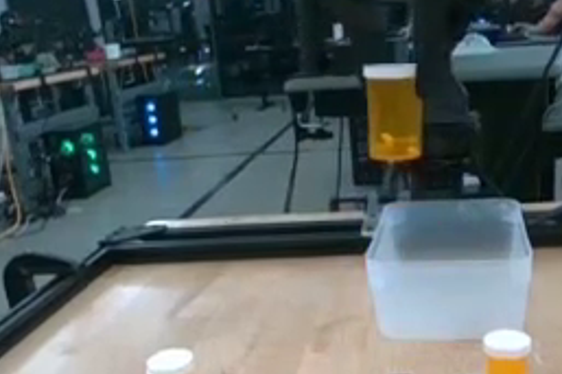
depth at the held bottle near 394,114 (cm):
53.5
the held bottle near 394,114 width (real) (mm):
42
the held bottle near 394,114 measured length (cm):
7.8
